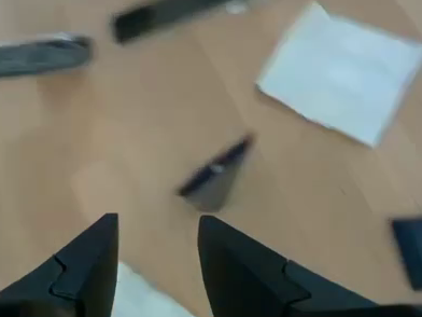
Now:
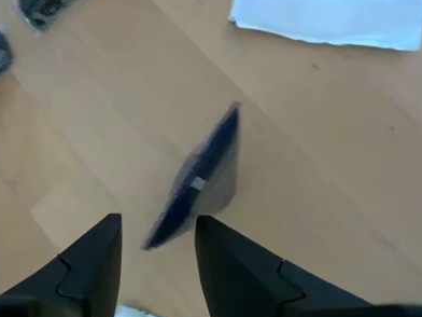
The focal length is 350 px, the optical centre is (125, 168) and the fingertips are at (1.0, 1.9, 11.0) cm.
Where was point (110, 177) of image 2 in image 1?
[138, 167]
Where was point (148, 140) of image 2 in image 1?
[173, 148]
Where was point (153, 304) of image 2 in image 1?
[143, 269]
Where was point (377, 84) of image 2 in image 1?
[343, 162]
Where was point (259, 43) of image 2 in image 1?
[271, 107]
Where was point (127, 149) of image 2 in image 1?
[157, 150]
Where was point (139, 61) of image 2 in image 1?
[185, 92]
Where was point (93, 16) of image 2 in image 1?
[164, 49]
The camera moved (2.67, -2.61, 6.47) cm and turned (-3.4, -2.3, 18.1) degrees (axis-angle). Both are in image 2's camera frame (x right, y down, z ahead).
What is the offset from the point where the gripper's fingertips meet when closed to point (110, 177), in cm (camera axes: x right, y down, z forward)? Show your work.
Same point in image 1: (138, 167)
Lens distortion: small
Corrected for the turn = (138, 167) rotated by (3.4, 2.3, -18.1) degrees = (148, 140)
Parallax in x = 148 - 110 = 38 px
Pixels from centre = 148 - 125 = 23 px
Depth = (focal length * move right - pixels from centre * move ahead) / parallax = (350 * 2.67 - 23 * 6.47) / 38 = (934.5 - 148.81) / 38 = 785.69 / 38 = 20.7 cm
Right of the camera = (x - centre x) * depth / focal length = (110 - 125) * 20.7 / 350 = -0.9 cm
Down from the camera = (y - centre y) * depth / focal length = (177 - 168) * 20.7 / 350 = 0.5 cm
Offset = (right, down, depth) - fingertips = (-0.9, 0.5, 20.7) - (1.0, 1.9, 11.0) = (-1.9, -1.4, 9.7) cm
Would closing now pinch that exact spot? no
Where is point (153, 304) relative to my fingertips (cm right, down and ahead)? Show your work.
Same point in image 1: (143, 269)
Lens distortion: small
Corrected for the turn = (143, 269) rotated by (3.4, 2.3, -18.1) degrees = (184, 235)
Parallax in y = 235 - 304 = -69 px
Pixels from centre = 235 - 168 = 67 px
Depth = (focal length * move down - pixels from centre * move ahead) / parallax = (350 * (-2.61) - 67 * 6.47) / (-69) = (-913.5 - 433.49) / (-69) = -1346.99 / (-69) = 19.5 cm
Right of the camera = (x - centre x) * depth / focal length = (153 - 125) * 19.5 / 350 = 1.6 cm
Down from the camera = (y - centre y) * depth / focal length = (304 - 168) * 19.5 / 350 = 7.6 cm
Offset = (right, down, depth) - fingertips = (1.6, 7.6, 19.5) - (1.0, 1.9, 11.0) = (0.6, 5.7, 8.5) cm
Would closing now pinch that exact spot? no
